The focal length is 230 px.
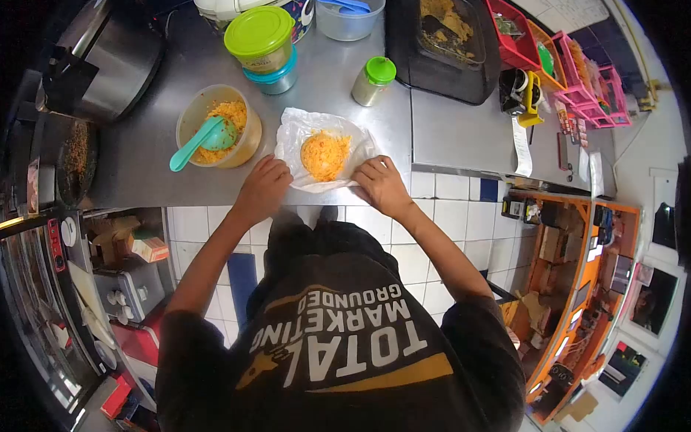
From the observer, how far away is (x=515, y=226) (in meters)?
1.447

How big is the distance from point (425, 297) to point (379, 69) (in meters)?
1.458

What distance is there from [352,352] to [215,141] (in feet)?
1.496

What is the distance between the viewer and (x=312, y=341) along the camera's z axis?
235 mm

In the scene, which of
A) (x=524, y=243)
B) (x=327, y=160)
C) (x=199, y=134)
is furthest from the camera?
(x=524, y=243)

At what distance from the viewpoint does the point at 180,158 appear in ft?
1.055

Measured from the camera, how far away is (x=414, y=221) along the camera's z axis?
44.1 centimetres

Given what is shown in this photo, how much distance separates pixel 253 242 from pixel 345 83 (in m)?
1.008

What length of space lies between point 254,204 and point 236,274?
105.6 centimetres

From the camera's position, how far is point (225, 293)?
1243mm

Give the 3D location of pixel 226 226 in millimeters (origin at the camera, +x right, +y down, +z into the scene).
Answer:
(-220, 19, 383)

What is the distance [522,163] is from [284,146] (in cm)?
69.7

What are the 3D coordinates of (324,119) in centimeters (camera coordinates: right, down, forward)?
(-4.5, -21.4, 47.5)

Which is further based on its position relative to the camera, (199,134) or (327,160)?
(327,160)

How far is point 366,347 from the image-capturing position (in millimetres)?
237

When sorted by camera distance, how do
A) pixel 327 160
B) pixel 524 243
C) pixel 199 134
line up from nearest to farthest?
1. pixel 199 134
2. pixel 327 160
3. pixel 524 243

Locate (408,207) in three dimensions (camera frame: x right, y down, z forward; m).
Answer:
(0.125, -0.018, 0.444)

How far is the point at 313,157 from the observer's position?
466mm

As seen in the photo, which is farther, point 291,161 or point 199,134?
point 291,161

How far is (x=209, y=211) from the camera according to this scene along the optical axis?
3.927 feet

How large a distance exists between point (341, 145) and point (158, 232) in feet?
3.960

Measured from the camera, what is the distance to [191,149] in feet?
1.107
